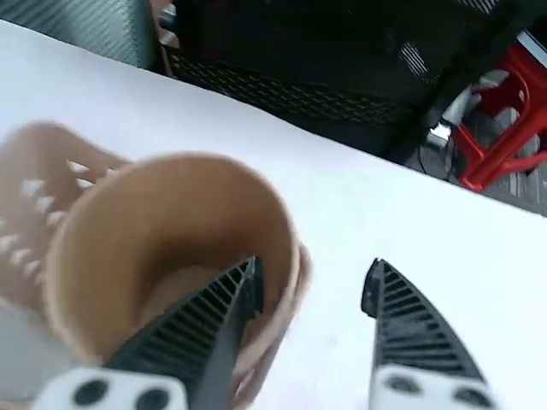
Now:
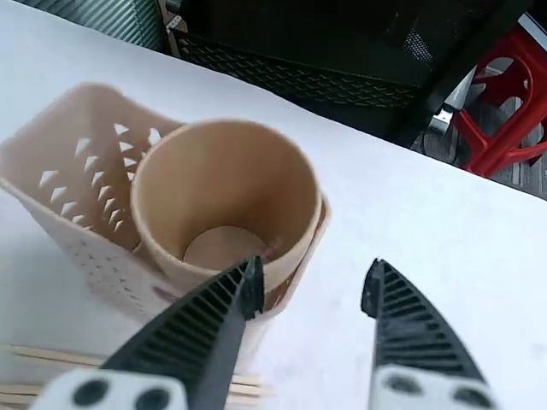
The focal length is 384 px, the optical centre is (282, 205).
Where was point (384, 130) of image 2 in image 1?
[380, 145]
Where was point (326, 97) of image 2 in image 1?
[321, 113]
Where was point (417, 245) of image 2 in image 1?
[419, 272]
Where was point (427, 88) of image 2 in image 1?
[425, 103]
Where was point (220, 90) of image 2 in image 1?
[211, 109]
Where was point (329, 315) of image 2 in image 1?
[327, 352]
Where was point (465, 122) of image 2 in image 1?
[461, 133]
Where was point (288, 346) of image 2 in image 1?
[283, 387]
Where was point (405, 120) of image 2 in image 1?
[402, 135]
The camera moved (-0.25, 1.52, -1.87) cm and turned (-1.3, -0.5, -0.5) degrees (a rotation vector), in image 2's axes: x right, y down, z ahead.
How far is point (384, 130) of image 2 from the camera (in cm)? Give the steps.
In image 1: (380, 145)
Lens distortion: small
With the camera's turn undone = (380, 145) rotated by (1.3, 0.5, 0.5) degrees = (385, 137)
Shift in y = 137 − 130 = 7 px, too small to triangulate
Depth ≈ 67.1 cm
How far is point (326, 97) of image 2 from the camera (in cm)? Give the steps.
In image 1: (321, 113)
Lens distortion: small
With the camera's turn undone = (321, 113) rotated by (1.3, 0.5, 0.5) degrees = (325, 104)
Shift in y = 104 − 97 = 7 px, too small to triangulate
Depth ≈ 63.0 cm
